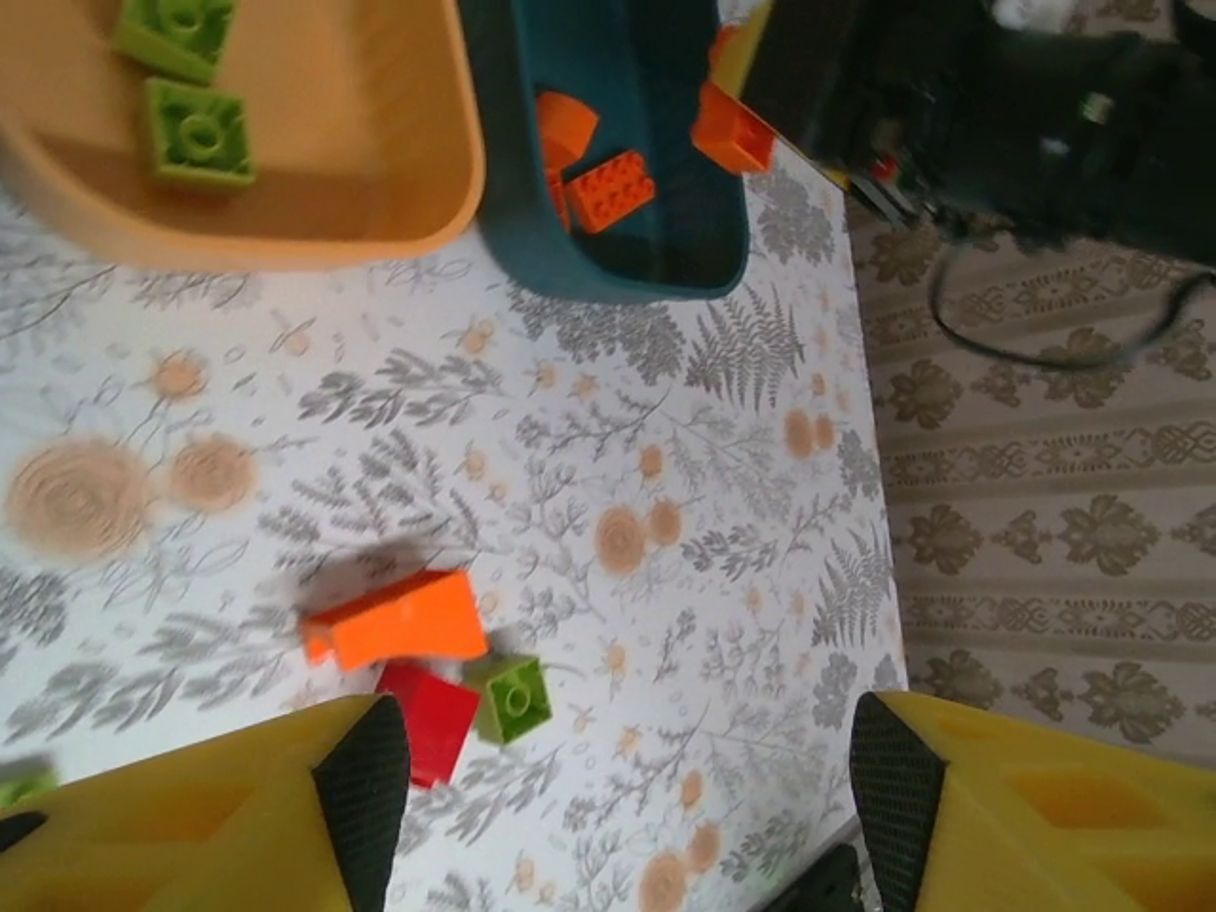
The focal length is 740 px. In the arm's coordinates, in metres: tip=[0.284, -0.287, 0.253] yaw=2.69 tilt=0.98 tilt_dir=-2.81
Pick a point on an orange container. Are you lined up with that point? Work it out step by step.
Orange container: at (356, 90)
Spot straight below the gripper: (135, 646)
Offset right in the image ≈ 0.061 m
Offset up in the image ≈ 0.241 m
Image right, in the arm's axes = (cos(yaw), sin(yaw)) = (cos(2.69), sin(2.69)) = (-0.900, 0.436)
Image up, in the arm's axes = (-sin(yaw), cos(yaw)) = (-0.436, -0.900)
Move = offset right × image right + offset up × image up = 0.061 × (-0.900, 0.436) + 0.241 × (-0.436, -0.900) = (-0.160, -0.190) m
New position = tip + move = (0.284, -0.287) + (-0.160, -0.190) = (0.124, -0.477) m
Length of the move = √((-0.160)² + (-0.190)²) = 0.248 m
Lined up (within 0.02 m)? 0.248 ≥ 0.02, so no
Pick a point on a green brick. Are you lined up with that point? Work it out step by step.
Green brick: at (513, 688)
Spot straight below the gripper: (135, 646)
Offset right in the image ≈ 0.148 m
Offset up in the image ≈ -0.026 m
Image right, in the arm's axes = (cos(yaw), sin(yaw)) = (cos(2.69), sin(2.69)) = (-0.900, 0.436)
Image up, in the arm's axes = (-sin(yaw), cos(yaw)) = (-0.436, -0.900)
Move = offset right × image right + offset up × image up = 0.148 × (-0.900, 0.436) + (-0.026) × (-0.436, -0.900) = (-0.122, 0.088) m
New position = tip + move = (0.284, -0.287) + (-0.122, 0.088) = (0.162, -0.199) m
Length of the move = √((-0.122)² + 0.088²) = 0.150 m
Lined up (within 0.02 m)? 0.150 ≥ 0.02, so no
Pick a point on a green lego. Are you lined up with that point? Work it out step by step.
Green lego: at (196, 124)
Spot straight below the gripper: (135, 646)
Offset right in the image ≈ -0.004 m
Offset up in the image ≈ 0.186 m
Image right, in the arm's axes = (cos(yaw), sin(yaw)) = (cos(2.69), sin(2.69)) = (-0.900, 0.436)
Image up, in the arm's axes = (-sin(yaw), cos(yaw)) = (-0.436, -0.900)
Move = offset right × image right + offset up × image up = -0.004 × (-0.900, 0.436) + 0.186 × (-0.436, -0.900) = (-0.077, -0.169) m
New position = tip + move = (0.284, -0.287) + (-0.077, -0.169) = (0.207, -0.456) m
Length of the move = √((-0.077)² + (-0.169)²) = 0.186 m
Lined up (within 0.02 m)? 0.186 ≥ 0.02, so no
